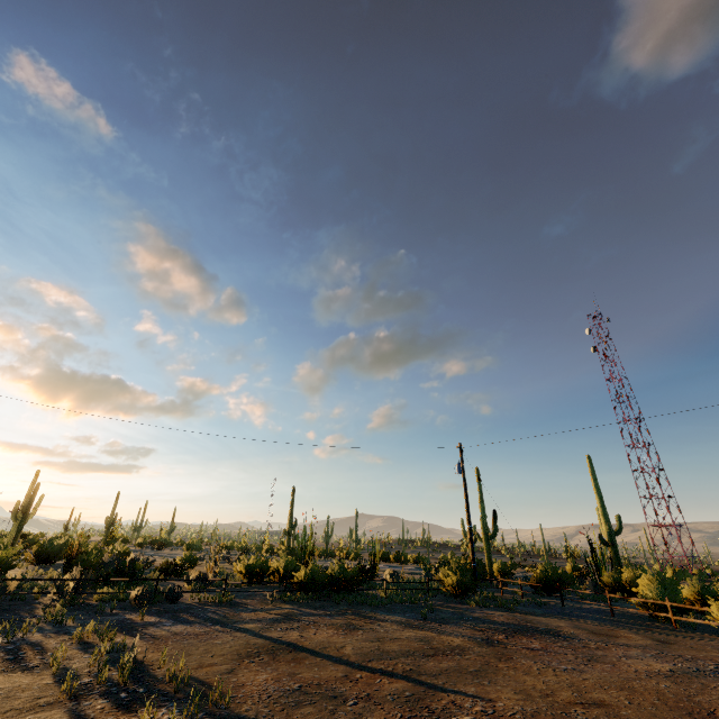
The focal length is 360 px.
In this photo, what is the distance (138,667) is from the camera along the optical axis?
7.30 m

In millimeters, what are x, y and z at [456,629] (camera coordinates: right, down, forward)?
(3218, 8948, 11906)

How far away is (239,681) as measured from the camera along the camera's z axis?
6.73 m

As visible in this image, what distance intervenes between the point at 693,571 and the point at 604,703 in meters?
82.9

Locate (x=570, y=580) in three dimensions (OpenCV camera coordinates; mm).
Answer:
(14877, 15591, 25391)

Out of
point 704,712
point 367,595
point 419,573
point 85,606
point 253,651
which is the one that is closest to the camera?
point 704,712

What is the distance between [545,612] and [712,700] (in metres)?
11.5

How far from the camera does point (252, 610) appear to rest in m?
13.9

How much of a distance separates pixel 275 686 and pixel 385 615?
8.76 metres

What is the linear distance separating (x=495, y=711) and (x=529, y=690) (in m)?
1.51

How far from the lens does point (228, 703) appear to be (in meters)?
5.62

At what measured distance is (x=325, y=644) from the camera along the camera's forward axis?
9523mm

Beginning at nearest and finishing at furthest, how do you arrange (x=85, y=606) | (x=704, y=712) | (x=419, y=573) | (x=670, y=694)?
(x=704, y=712), (x=670, y=694), (x=85, y=606), (x=419, y=573)

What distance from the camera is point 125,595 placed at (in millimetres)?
14625

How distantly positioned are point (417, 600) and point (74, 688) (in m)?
15.4

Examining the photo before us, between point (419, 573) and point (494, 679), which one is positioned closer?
point (494, 679)

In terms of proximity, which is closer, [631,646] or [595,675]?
[595,675]

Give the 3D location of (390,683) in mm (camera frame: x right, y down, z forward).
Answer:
(585, 6142, 6812)

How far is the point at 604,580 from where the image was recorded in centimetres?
2361

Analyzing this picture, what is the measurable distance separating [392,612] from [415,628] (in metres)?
2.88

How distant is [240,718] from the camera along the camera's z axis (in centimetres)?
530

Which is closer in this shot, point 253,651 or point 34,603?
point 253,651

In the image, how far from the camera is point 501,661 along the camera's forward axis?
8586 millimetres
